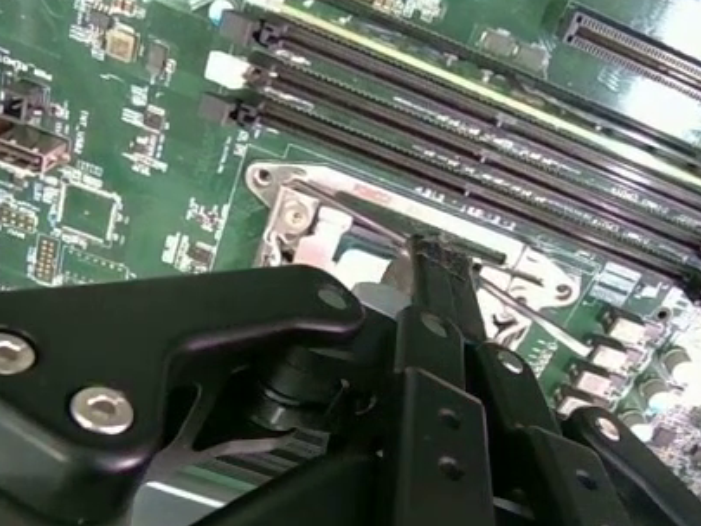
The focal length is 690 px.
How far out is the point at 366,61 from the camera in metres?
0.176

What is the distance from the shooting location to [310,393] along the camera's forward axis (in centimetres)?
11.0

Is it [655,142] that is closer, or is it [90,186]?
[655,142]

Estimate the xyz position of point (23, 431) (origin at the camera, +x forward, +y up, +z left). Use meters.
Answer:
(0.068, -0.017, 0.032)

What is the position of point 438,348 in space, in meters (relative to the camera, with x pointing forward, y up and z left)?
(0.116, -0.015, -0.015)

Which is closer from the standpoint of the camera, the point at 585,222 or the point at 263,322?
the point at 263,322

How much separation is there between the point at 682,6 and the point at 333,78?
0.087 metres

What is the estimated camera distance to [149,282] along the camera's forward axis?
98mm

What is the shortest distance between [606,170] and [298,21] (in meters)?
0.089

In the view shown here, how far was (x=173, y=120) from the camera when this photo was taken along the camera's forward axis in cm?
19.1

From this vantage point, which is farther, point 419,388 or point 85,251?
point 85,251

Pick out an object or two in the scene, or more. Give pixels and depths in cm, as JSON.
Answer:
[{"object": "socket", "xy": [322, 218], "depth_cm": 19.2}]

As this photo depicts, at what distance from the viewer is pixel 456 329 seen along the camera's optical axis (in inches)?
4.99

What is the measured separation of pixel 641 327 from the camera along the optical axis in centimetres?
19.9

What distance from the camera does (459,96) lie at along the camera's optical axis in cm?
17.9

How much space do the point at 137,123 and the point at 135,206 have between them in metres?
0.025

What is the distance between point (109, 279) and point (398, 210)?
95 millimetres

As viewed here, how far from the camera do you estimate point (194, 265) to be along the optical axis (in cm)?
21.0
